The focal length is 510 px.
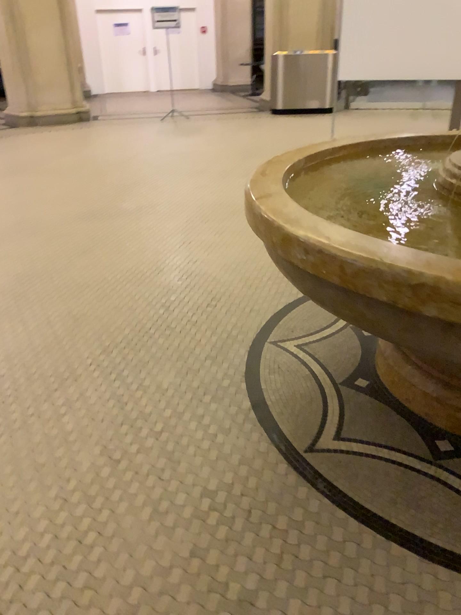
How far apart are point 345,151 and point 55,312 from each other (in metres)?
1.66

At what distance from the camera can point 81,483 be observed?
1.61 metres

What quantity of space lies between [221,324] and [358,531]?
1272 mm

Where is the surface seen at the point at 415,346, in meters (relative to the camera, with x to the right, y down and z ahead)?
(0.45, 0.11, 1.22)

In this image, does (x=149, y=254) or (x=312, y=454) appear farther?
(x=149, y=254)

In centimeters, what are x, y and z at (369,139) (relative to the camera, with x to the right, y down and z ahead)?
(68, -78, 246)

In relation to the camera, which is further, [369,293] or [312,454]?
[312,454]

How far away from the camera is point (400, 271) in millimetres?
1100

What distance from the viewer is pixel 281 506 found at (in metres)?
1.51

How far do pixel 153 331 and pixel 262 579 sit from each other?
53.6 inches

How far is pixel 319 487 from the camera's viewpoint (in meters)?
1.57

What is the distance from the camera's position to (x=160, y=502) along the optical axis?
1.54 m

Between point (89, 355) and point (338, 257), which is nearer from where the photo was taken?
point (338, 257)

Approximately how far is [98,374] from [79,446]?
0.44 m

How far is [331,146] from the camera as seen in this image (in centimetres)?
230

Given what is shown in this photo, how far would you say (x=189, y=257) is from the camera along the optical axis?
3318 mm

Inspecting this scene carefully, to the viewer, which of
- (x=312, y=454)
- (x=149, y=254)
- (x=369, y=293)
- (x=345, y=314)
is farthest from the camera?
(x=149, y=254)

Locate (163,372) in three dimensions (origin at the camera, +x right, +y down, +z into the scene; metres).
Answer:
(-0.28, 0.30, 2.15)

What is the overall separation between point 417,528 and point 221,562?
1.83ft

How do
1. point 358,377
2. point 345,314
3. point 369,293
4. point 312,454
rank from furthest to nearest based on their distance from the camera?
point 358,377 → point 312,454 → point 345,314 → point 369,293

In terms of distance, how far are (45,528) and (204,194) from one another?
3.56m

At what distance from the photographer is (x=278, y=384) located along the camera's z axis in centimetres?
206

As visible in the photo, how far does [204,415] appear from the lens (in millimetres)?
1895
